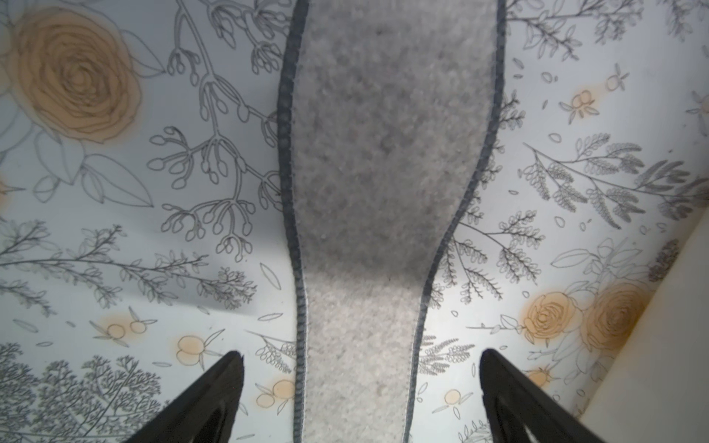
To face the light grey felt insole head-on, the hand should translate 1.4 centimeters to the right and 8.8 centimeters up.
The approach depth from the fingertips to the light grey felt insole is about 4.4 centimeters.
